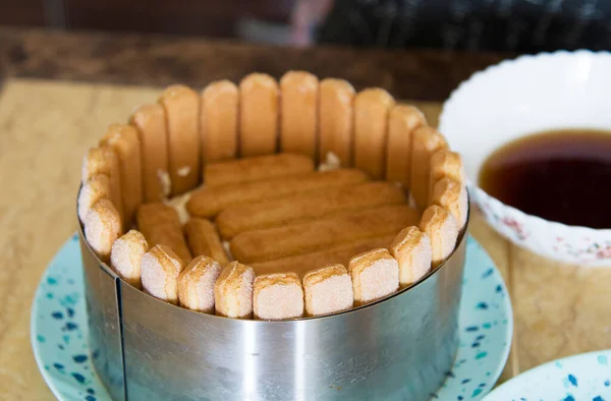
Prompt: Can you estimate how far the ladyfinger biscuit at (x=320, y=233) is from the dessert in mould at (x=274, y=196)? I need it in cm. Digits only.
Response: 5.1

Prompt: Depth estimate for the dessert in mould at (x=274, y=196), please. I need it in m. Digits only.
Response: 0.777

